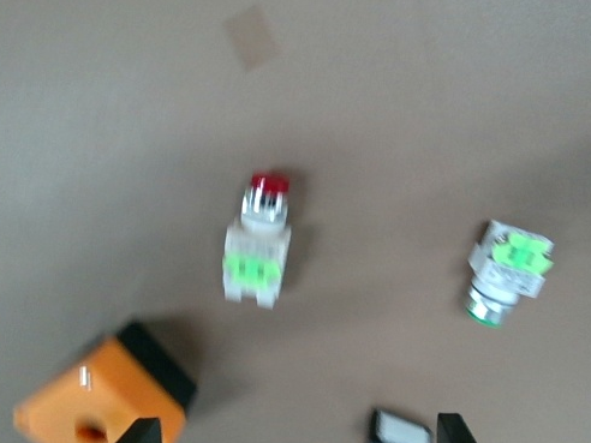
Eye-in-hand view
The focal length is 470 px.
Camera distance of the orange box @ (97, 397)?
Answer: 289 mm
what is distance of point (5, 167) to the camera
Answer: 318 mm
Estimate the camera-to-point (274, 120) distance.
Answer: 288 mm
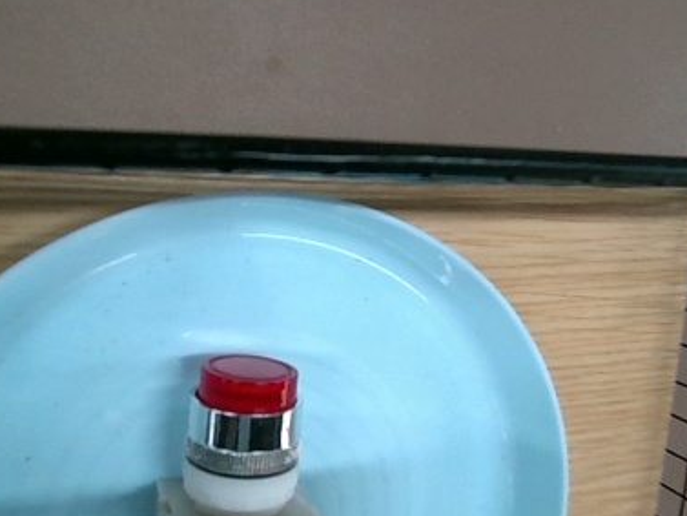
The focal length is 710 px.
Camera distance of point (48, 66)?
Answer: 302 mm
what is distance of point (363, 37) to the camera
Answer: 354 mm
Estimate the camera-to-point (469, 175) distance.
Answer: 194 mm
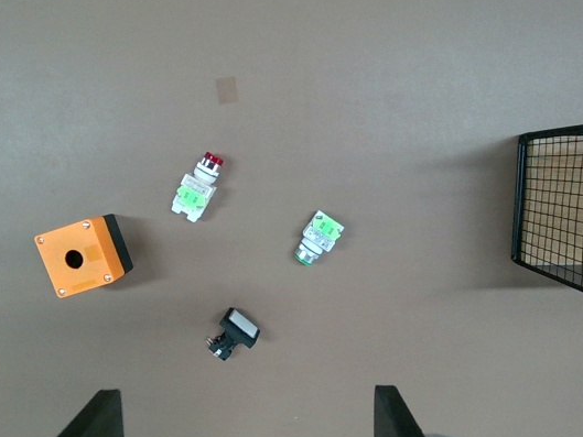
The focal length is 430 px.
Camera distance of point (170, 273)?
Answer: 542 mm
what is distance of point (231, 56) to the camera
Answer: 508 mm
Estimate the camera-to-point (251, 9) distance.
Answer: 502 mm
